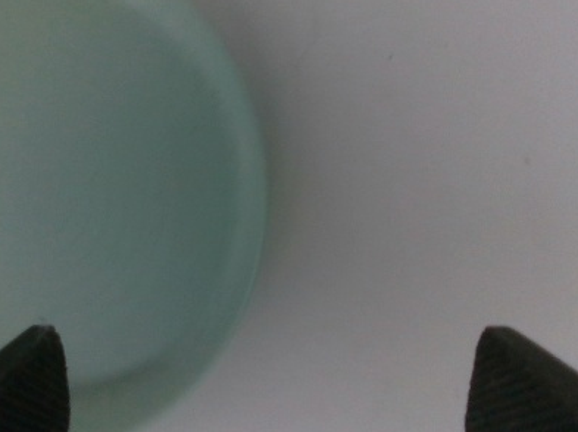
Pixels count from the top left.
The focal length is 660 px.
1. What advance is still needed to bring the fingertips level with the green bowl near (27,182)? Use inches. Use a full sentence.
The forward distance from the fingertips along the gripper's axis to the green bowl near (27,182) is 6.0 in.
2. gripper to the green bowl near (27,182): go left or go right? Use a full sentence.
The green bowl near (27,182) is positioned to the gripper's left.
